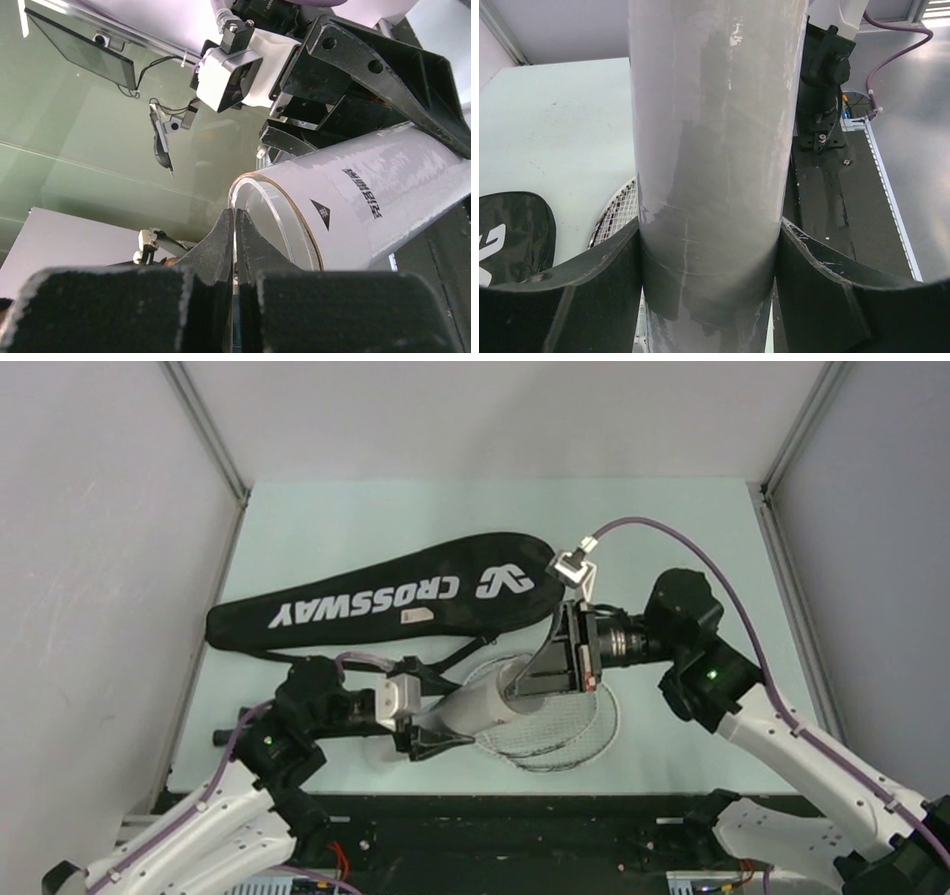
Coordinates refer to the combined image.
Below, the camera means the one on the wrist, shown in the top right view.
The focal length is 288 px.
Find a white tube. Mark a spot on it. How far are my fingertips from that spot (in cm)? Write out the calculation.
Where the fingertips would meet: at (713, 213), depth: about 14.9 cm
White tube: at (714, 147), depth: about 8.7 cm
Ahead = object depth - fingertip depth = 8.7 - 14.9 = -6.2 cm
Right of the fingertips: about 0.1 cm
Down from the fingertips: about -2.7 cm
Total distance = sqrt(ahead^2 + right^2 + down^2) = sqrt((-6.2)^2 + 0.1^2 + (-2.7)^2) = 6.8 cm
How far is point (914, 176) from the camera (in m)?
0.405
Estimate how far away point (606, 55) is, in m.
0.789
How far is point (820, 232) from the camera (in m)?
0.373
